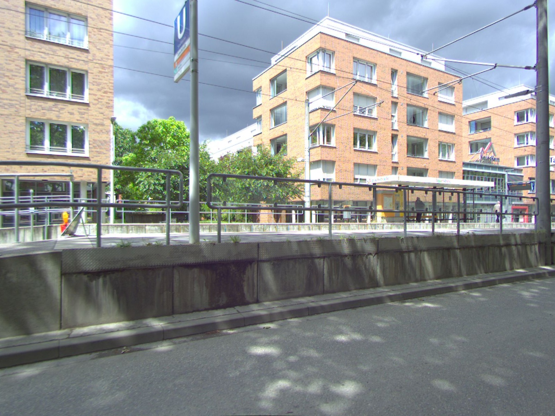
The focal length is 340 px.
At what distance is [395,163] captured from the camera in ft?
101

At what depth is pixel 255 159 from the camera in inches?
849

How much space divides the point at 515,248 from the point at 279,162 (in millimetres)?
14725

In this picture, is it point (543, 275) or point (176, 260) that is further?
point (543, 275)

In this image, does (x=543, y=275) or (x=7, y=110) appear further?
(x=7, y=110)

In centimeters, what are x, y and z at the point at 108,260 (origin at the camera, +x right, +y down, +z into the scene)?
(-191, 57, 378)

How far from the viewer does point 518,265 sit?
8.80 metres

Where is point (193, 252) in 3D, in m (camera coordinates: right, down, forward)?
(-1.07, 0.55, 4.31)

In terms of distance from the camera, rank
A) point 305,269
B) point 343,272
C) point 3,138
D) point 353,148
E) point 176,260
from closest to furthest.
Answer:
1. point 176,260
2. point 305,269
3. point 343,272
4. point 3,138
5. point 353,148

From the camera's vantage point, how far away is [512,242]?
28.5 feet

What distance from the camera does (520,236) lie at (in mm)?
8840

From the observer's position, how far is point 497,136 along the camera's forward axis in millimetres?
46302

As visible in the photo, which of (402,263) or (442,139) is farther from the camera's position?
(442,139)

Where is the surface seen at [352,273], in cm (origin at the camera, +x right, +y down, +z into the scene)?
(127, 106, 581)

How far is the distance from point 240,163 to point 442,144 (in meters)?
23.1

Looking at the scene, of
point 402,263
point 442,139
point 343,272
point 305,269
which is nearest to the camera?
point 305,269

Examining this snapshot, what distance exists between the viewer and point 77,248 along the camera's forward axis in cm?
359

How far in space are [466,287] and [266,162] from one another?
57.4 feet

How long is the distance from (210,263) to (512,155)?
52.0 m

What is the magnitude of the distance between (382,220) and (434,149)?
63.5 ft

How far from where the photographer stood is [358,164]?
28825 mm

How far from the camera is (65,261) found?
3.55 meters

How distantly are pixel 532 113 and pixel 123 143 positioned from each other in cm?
5635
